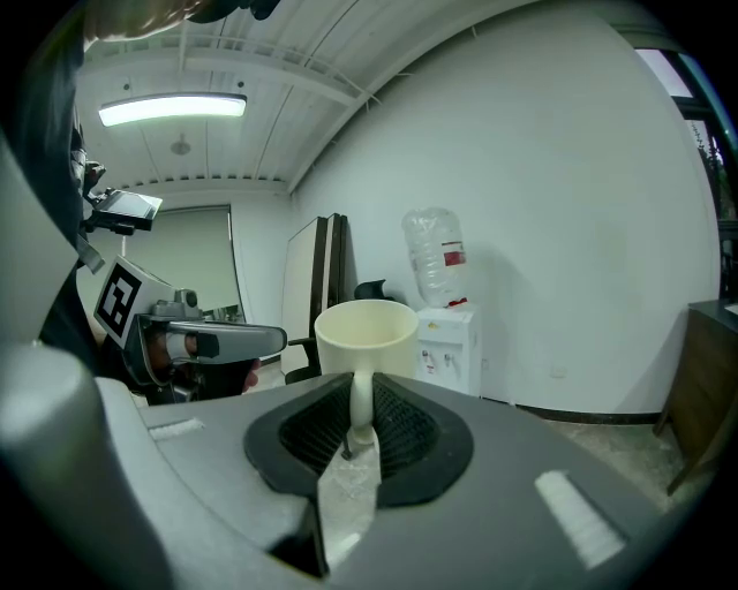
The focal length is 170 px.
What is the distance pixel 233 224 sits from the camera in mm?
2047

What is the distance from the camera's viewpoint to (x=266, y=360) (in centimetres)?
227.3

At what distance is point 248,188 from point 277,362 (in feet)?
8.659

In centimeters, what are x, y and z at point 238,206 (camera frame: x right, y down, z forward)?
(-188.8, -125.2, 207.5)

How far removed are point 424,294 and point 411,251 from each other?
0.712 feet

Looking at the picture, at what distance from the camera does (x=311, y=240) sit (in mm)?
1642

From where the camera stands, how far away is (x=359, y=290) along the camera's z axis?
1439mm

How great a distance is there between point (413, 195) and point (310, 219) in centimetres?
160.0

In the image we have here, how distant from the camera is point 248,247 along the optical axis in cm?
218.9

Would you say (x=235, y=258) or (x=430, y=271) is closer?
(x=430, y=271)

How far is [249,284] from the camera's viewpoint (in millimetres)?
2189

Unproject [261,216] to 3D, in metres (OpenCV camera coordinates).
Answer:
(-1.601, -1.154, 2.297)

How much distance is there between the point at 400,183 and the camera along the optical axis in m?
1.203

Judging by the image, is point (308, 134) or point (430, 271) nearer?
point (430, 271)

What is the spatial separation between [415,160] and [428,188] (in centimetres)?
25.5

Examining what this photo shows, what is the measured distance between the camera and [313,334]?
1.503 metres

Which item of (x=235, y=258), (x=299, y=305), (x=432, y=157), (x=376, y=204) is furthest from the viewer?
(x=235, y=258)
